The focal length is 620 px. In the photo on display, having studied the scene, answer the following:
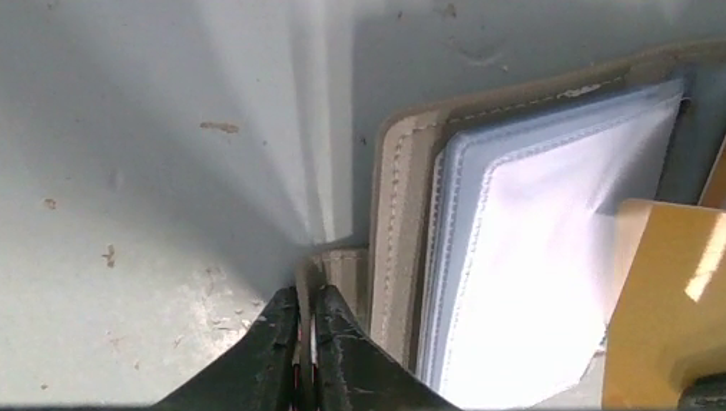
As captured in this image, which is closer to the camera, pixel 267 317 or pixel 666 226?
pixel 267 317

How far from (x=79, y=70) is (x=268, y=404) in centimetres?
6.7

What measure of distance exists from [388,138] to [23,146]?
7.0 centimetres

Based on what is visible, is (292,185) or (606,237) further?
(606,237)

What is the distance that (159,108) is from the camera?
112 mm

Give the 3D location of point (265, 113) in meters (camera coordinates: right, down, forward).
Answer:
(-0.019, -0.018, 0.121)

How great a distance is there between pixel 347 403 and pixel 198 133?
63 millimetres

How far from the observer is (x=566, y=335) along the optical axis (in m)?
0.173

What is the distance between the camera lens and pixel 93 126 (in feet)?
0.361

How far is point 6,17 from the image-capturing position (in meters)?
0.095

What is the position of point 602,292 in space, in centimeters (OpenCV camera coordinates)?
(6.3, 2.3, 16.8)

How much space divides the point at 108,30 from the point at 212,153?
3.1cm

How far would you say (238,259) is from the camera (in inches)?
5.45

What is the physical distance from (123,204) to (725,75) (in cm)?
13.3

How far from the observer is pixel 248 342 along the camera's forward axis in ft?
0.338

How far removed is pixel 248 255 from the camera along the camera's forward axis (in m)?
0.139

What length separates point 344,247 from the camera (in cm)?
14.7

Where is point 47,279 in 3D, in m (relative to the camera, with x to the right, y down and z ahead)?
(-0.067, 0.016, 0.125)

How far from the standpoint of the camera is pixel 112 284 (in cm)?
13.1

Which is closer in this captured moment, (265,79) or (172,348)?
(265,79)
